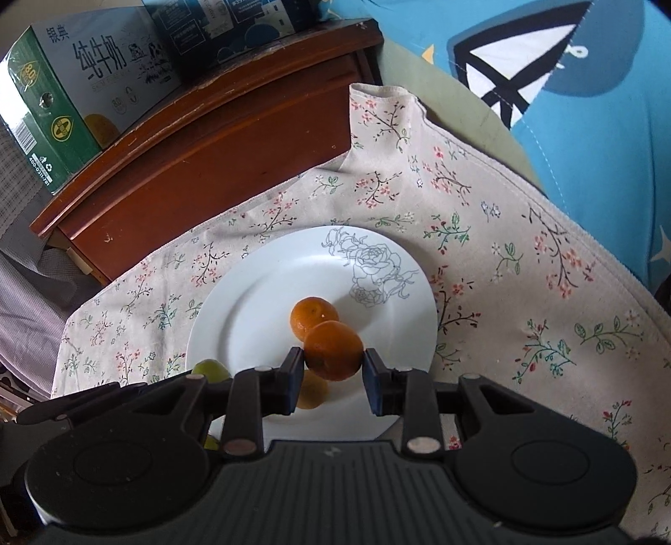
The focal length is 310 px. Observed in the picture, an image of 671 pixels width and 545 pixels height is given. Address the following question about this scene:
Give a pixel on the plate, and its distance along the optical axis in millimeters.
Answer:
(251,310), 269 millimeters

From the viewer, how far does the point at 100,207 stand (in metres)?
0.304

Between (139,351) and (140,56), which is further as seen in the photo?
(140,56)

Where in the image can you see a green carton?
(79,92)

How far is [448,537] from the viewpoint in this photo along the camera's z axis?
0.108ft

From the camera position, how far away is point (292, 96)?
0.936 feet

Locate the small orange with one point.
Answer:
[312,316]

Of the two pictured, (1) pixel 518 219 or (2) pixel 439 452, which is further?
(1) pixel 518 219

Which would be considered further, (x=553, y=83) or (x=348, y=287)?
(x=348, y=287)

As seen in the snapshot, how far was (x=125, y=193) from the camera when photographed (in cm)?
30.6

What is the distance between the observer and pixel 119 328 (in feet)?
1.088

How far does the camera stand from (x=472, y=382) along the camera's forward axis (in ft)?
0.266

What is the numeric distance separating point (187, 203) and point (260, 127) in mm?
131

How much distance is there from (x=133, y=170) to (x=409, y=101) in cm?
30.4

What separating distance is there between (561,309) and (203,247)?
348 mm

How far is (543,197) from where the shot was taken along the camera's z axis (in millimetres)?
130

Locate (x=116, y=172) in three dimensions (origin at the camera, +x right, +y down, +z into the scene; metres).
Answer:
(-0.247, -0.126, 0.282)

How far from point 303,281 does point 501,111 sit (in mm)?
202

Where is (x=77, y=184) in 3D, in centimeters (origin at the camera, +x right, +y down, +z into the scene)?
(-29.4, -11.3, 25.9)

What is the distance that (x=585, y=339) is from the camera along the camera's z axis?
13.0 cm
